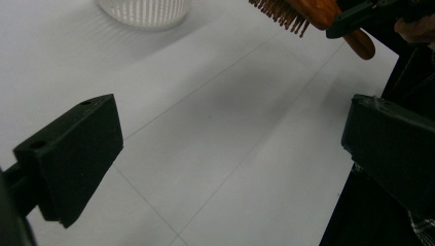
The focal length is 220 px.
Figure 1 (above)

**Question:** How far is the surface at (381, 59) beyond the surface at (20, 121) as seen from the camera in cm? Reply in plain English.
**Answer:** 26.7 centimetres more distance.

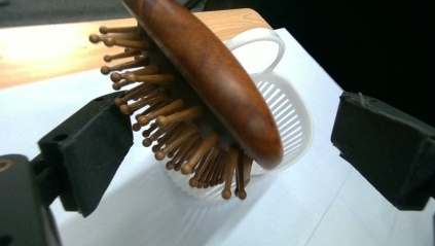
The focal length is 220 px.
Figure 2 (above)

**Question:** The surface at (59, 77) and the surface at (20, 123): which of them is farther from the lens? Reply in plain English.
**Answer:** Probably the surface at (59, 77).

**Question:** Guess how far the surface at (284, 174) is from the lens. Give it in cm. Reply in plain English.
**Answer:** It's 29.1 centimetres away.

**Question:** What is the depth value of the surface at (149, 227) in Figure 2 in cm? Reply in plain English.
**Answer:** Its depth is about 19.5 centimetres.

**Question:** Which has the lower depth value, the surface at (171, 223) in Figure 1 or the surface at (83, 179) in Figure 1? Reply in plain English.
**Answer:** The surface at (83, 179) in Figure 1 is in front.

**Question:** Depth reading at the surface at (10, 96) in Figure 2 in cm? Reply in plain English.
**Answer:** Its depth is about 20.4 centimetres.

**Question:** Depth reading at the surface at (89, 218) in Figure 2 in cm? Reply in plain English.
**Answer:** The camera is 18.1 centimetres from the surface at (89, 218) in Figure 2.

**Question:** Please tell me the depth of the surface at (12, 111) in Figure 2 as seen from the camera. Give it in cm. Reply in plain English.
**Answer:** It's 19.8 centimetres away.

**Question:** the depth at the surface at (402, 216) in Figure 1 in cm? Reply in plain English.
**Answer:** Depth: 27.2 centimetres.

